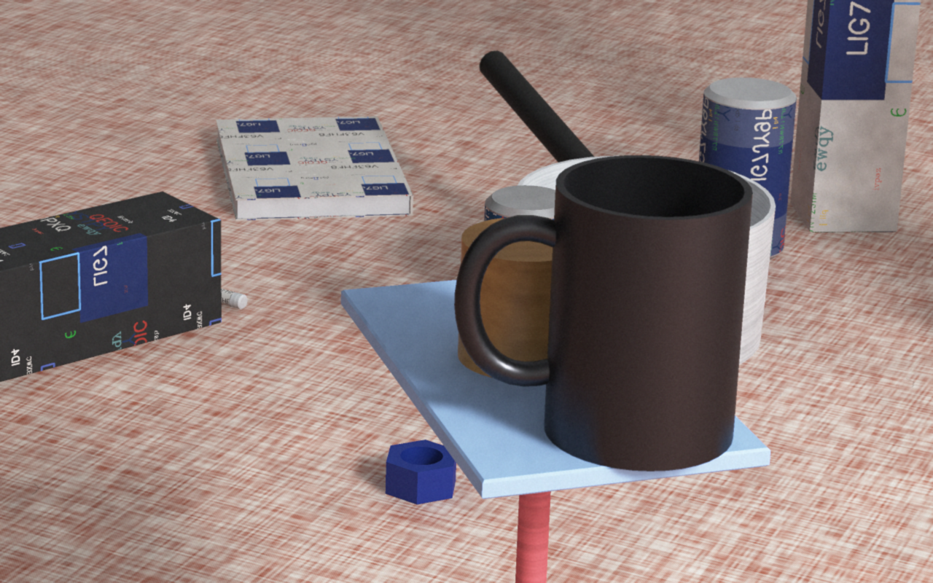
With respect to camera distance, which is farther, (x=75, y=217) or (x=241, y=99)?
(x=241, y=99)

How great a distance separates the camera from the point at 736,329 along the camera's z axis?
3.032ft

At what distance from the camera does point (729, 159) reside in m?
1.738

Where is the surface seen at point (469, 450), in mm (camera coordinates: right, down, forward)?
(1, 60, 936)

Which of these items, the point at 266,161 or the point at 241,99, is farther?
the point at 241,99

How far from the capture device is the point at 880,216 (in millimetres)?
1833

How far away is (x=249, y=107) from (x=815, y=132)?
0.515 metres

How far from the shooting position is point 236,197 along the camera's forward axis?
5.954 ft

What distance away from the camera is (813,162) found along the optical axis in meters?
1.818

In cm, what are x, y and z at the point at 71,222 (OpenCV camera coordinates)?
(-25.5, -4.5, 158.9)

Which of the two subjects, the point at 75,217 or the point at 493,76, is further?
the point at 493,76

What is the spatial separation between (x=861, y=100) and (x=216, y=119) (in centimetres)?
52.6

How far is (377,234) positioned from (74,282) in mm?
315

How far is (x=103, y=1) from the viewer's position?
2377 millimetres

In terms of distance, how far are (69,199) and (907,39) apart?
633 millimetres

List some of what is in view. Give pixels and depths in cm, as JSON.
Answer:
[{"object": "mug", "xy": [630, 310], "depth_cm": 90.1}]

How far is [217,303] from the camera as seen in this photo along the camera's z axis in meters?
1.624

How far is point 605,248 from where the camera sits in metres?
0.896
